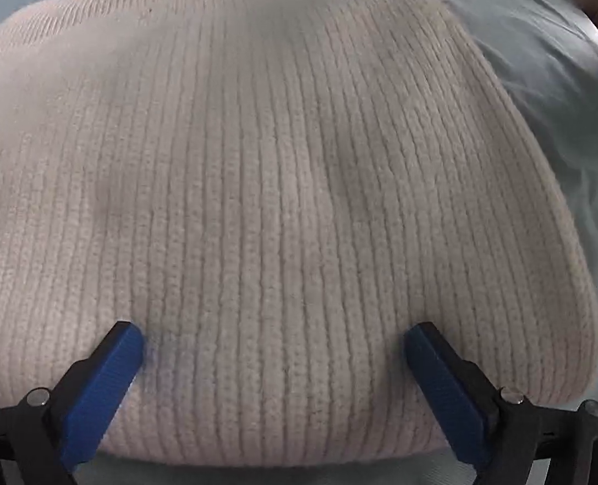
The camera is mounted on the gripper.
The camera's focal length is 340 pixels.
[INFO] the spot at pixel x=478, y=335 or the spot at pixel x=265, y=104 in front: the spot at pixel x=478, y=335
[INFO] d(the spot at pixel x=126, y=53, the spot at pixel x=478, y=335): 19.4 cm
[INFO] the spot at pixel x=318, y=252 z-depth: 10.7 cm
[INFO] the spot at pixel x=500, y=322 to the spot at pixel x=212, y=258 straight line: 10.1 cm
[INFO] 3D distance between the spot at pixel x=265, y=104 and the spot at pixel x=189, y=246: 6.2 cm
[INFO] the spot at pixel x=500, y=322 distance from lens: 10.1 cm
